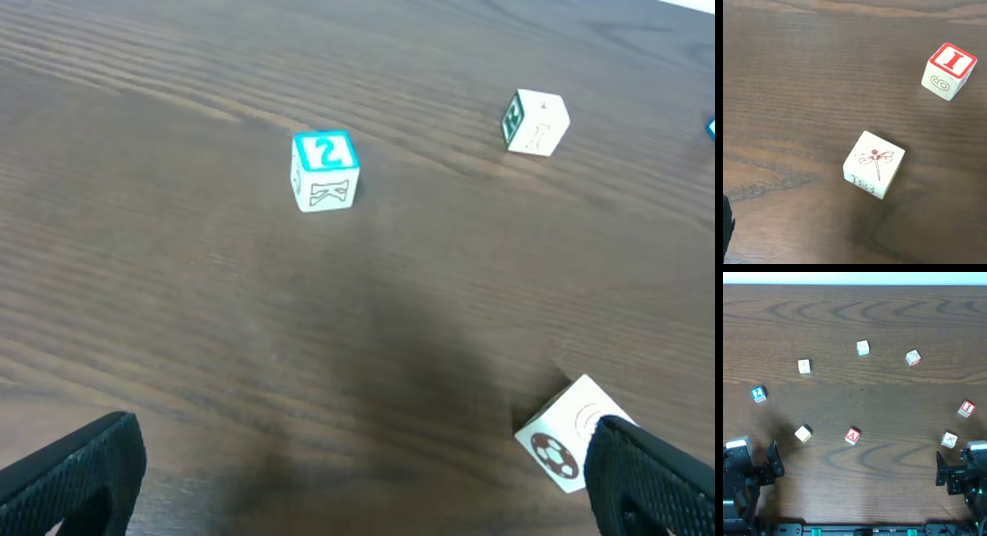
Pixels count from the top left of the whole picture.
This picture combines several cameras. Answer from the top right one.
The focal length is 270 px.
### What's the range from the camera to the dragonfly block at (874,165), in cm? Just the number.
16.9

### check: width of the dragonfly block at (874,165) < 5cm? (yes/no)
yes

